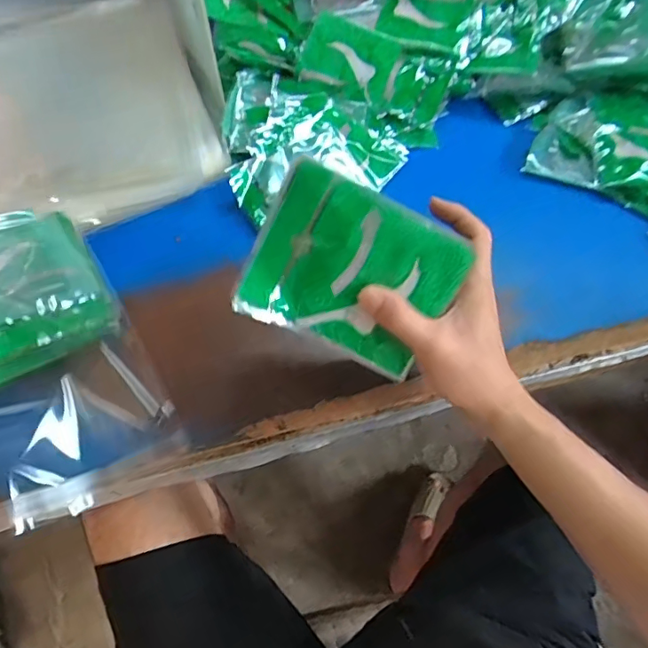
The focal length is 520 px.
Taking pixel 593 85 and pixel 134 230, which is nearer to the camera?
pixel 134 230

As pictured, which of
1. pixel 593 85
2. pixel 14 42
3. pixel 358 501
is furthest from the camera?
pixel 358 501

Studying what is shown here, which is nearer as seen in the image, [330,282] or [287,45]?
[330,282]

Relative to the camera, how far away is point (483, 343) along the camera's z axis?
0.36 m

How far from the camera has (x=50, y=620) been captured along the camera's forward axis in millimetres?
1028

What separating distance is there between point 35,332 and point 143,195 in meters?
0.20

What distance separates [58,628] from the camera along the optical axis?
1023 mm

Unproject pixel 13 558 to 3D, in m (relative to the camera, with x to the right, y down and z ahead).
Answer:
(-0.635, 0.481, 1.063)

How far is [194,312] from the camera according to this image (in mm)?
450

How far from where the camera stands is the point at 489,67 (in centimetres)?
61.8

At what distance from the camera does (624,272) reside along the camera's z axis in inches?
23.15

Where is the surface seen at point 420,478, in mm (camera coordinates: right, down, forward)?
(221, 354, 1194)

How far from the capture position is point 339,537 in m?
1.17

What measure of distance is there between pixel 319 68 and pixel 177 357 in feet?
1.24

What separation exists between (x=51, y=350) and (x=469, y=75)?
1.816 feet

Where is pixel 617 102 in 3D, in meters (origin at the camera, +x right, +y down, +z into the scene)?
(0.352, -0.266, 0.624)

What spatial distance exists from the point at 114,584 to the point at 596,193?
2.063 ft

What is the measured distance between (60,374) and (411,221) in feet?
1.03

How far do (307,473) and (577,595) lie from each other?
2.286 feet

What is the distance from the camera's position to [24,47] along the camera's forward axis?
27.87 inches

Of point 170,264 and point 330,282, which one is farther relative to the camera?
point 170,264

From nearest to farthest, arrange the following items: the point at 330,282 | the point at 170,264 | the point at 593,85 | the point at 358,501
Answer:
the point at 330,282
the point at 170,264
the point at 593,85
the point at 358,501

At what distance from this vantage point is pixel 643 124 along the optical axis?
61.0 cm
